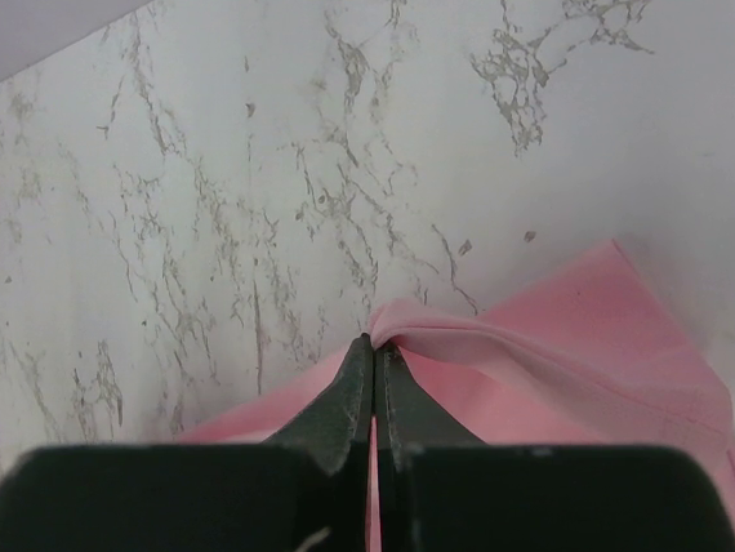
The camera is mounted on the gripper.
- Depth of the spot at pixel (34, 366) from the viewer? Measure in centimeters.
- 41.5 cm.
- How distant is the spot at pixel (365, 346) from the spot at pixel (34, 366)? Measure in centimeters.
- 39.2 cm.
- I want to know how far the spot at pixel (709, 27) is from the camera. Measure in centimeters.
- 16.3 cm.
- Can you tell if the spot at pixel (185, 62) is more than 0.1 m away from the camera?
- Yep.
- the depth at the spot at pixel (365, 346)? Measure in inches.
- 5.4 in.
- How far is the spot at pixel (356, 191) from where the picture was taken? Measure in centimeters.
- 24.1 cm.
